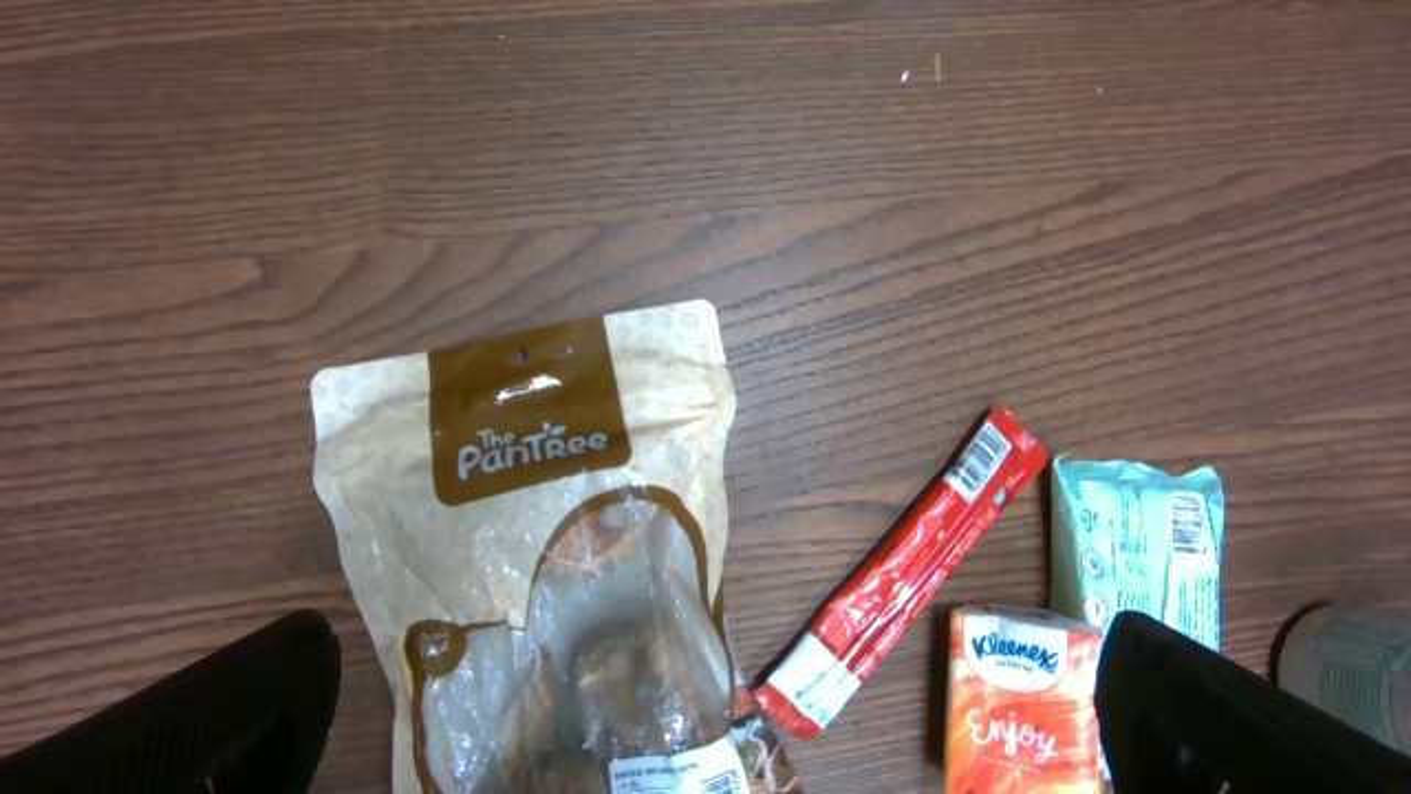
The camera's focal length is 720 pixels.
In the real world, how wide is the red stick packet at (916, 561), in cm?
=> 3 cm
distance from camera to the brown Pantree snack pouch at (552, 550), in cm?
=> 25 cm
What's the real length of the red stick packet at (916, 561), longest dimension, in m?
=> 0.16 m
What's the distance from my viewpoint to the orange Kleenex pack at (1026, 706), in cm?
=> 27 cm
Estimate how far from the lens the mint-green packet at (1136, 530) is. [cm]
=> 29 cm
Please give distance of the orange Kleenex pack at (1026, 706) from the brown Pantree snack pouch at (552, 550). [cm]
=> 18 cm
